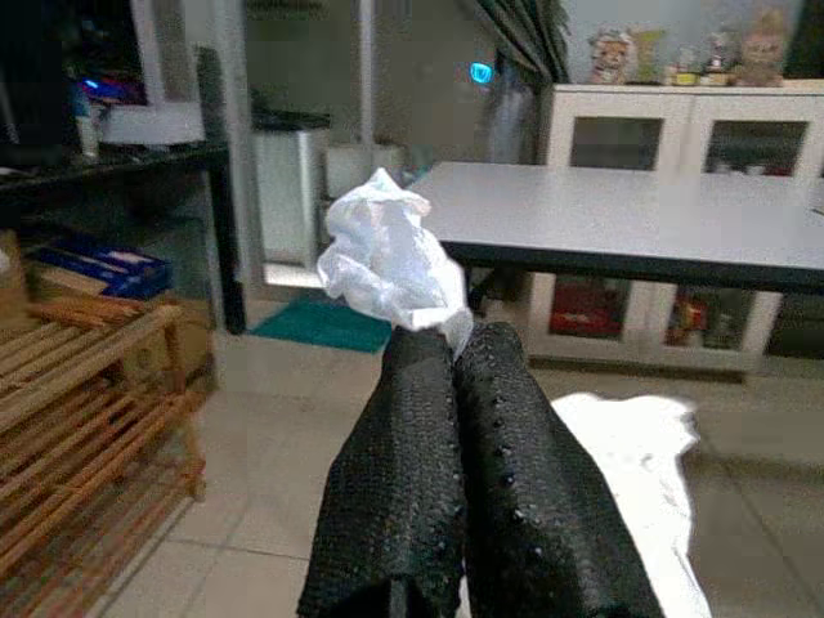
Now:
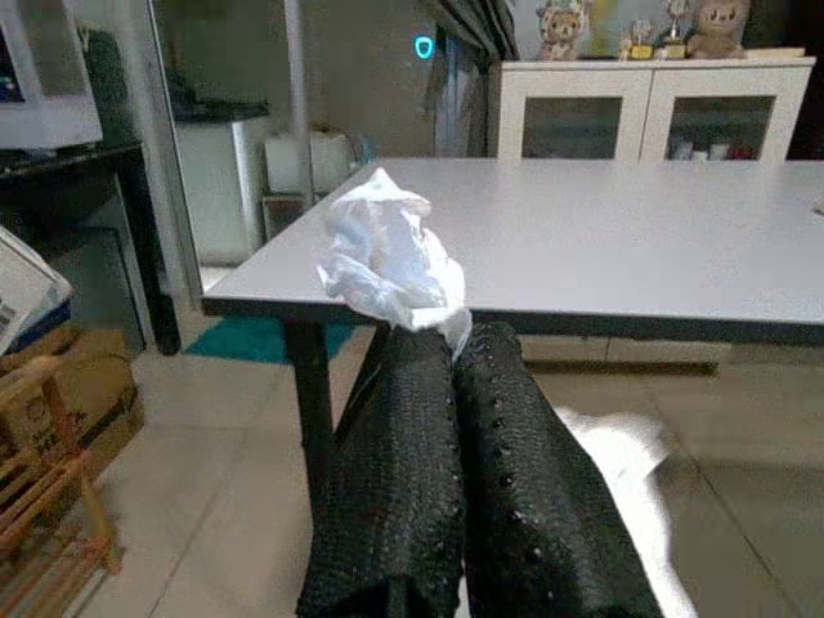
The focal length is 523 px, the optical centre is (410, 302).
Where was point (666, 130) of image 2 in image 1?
[704, 150]
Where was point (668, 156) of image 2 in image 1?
[707, 172]
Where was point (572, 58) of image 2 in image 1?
[619, 83]
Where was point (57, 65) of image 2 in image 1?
[176, 75]
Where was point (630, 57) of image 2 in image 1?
[673, 83]
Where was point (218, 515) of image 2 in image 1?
[284, 465]
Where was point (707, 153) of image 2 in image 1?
[744, 172]
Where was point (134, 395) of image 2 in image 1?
[211, 362]
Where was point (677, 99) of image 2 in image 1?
[716, 122]
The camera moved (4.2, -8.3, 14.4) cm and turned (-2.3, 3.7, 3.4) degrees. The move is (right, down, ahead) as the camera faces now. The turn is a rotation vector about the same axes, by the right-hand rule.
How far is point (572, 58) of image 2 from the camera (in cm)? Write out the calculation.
Match in image 1: (619, 83)
Lens distortion: small
Corrected for the turn = (619, 83) rotated by (2.3, -3.7, -3.4) degrees = (570, 52)
Shift in y = 52 - 58 = -6 px, too small to triangulate
Depth ~ 141.7 cm
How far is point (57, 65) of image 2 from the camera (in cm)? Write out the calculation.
Match in image 1: (176, 75)
Lens distortion: small
Corrected for the turn = (176, 75) rotated by (2.3, -3.7, -3.4) degrees = (115, 58)
Shift in x = 115 - 57 = 58 px
Pixels from centre = 115 - 410 = -295 px
Depth = (focal length * move right - pixels from centre * move ahead) / shift = (523 * 4.2 - (-295) * 14.4) / 58 = (2196.6 - (-4248)) / 58 = 6444.6 / 58 = 111.1 cm
